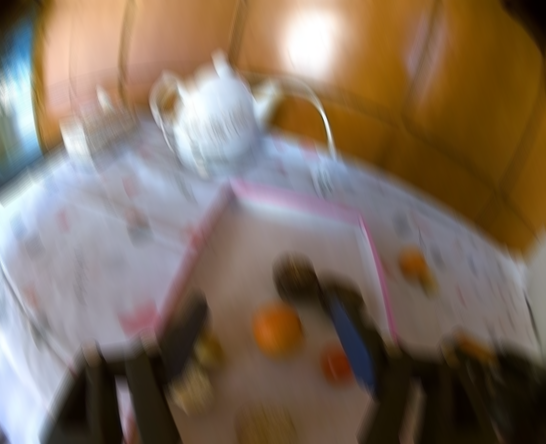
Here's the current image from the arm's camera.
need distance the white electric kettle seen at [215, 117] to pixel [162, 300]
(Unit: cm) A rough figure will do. around 26 centimetres
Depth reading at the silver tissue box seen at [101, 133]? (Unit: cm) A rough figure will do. around 32 centimetres
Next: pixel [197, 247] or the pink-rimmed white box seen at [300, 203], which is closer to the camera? pixel [197, 247]
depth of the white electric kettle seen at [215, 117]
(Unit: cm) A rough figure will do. around 30 centimetres
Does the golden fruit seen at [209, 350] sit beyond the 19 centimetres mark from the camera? no
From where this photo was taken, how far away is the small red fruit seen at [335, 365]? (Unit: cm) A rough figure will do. around 13 centimetres
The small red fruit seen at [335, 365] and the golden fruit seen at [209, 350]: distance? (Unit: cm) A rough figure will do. around 9 centimetres
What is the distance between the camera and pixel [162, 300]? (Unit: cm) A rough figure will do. around 17 centimetres
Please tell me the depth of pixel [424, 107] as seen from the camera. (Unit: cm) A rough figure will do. around 33 centimetres
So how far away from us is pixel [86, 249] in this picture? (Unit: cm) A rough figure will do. around 18 centimetres
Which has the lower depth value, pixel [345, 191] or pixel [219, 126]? pixel [219, 126]
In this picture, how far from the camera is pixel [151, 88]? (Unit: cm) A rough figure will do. around 45 centimetres
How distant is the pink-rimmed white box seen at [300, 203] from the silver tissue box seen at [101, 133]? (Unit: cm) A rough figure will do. around 42 centimetres
